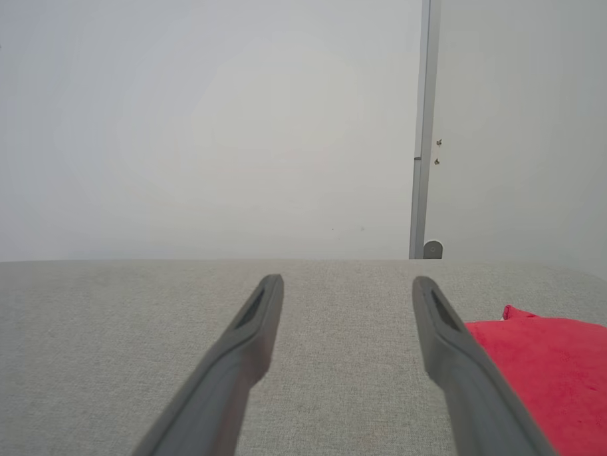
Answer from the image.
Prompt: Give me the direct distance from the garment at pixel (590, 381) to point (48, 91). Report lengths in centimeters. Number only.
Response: 91.0

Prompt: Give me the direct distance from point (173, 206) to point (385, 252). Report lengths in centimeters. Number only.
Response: 46.7

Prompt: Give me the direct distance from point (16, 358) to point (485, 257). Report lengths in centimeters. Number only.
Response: 83.7

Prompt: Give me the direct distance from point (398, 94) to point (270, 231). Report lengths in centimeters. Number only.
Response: 37.9

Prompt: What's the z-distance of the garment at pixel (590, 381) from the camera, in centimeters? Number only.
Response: 21.9

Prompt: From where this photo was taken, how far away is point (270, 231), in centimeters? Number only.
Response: 72.9

